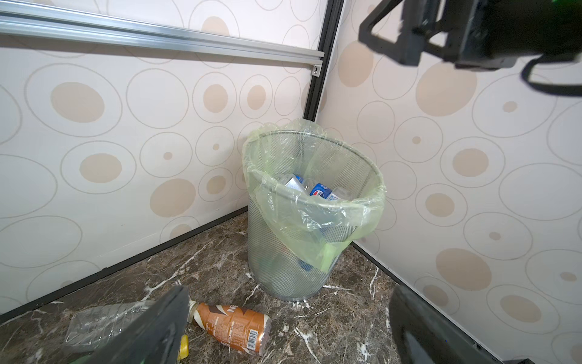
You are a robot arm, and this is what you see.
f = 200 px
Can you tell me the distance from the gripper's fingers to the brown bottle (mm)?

The straight-line distance between the gripper tips and the brown bottle is 322 mm.

